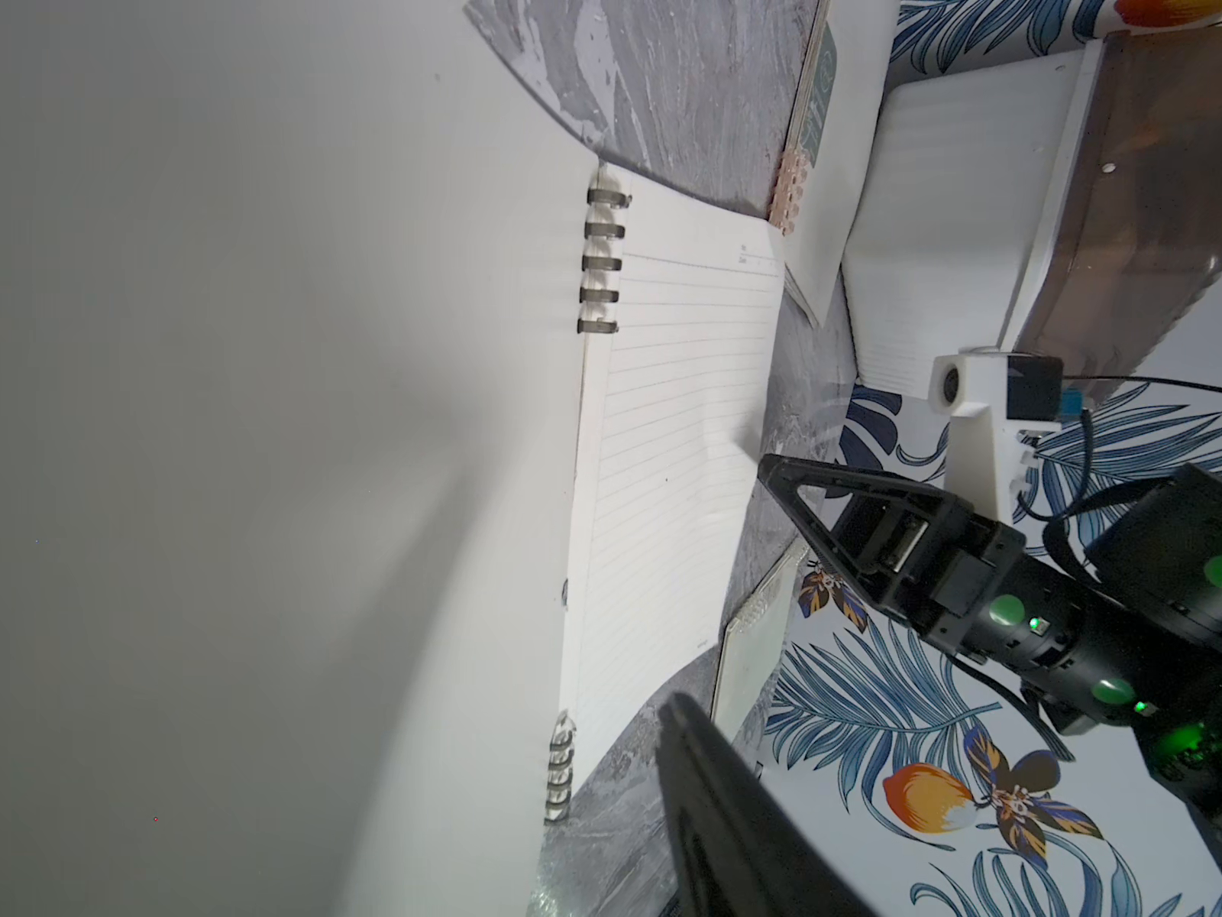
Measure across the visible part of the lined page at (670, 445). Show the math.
Physical span ≈ 25.9 cm
Edges: (647, 699), (694, 201)
Span in pixels = √((694 − 647)² + (699 − 201)²) = 500 px
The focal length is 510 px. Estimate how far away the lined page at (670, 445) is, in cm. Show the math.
Depth = focal length × physical span / span in pixels = 510 × 25.9 / 500 = 26.4 cm
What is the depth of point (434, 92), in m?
0.118
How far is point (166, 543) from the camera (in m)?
0.098
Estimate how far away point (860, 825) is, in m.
0.664
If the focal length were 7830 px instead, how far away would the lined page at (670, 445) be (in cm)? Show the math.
Depth = focal length × physical span / span in pixels = 7830 × 25.9 / 500 = 405.6 cm
